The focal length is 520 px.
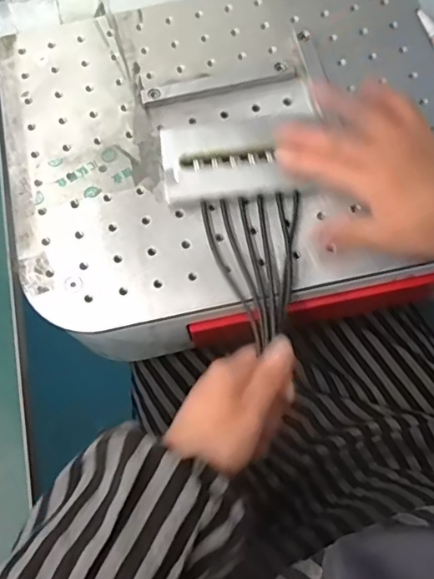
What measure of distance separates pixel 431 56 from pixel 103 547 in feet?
1.37

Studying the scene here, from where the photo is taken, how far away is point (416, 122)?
1.153 ft

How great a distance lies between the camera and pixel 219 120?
40.7 centimetres

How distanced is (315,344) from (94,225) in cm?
26.7

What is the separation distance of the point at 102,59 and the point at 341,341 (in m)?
0.34

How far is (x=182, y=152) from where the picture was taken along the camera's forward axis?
1.255ft

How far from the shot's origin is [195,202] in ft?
1.24

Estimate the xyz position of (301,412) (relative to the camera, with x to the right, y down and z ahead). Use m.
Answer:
(0.079, 0.116, 0.488)

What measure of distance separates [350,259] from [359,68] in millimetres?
162

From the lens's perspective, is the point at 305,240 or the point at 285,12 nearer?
the point at 305,240

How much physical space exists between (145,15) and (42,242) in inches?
8.50

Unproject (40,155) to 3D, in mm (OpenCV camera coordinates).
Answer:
(-137, -103, 400)

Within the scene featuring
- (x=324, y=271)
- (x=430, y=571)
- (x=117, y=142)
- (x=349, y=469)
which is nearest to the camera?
(x=430, y=571)

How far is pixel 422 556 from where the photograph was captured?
0.23 metres

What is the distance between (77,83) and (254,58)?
0.474ft

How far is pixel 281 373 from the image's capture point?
0.31 meters

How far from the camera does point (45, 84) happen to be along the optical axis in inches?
16.53

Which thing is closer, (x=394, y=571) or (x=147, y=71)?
(x=394, y=571)

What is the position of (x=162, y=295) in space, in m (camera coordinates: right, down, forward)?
(-0.039, 0.004, 0.365)

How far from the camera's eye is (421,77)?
0.41 m

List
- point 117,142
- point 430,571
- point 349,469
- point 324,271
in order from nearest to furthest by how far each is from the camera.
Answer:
point 430,571 < point 324,271 < point 117,142 < point 349,469

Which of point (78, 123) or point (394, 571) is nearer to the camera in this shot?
point (394, 571)

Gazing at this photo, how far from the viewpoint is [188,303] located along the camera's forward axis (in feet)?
1.19
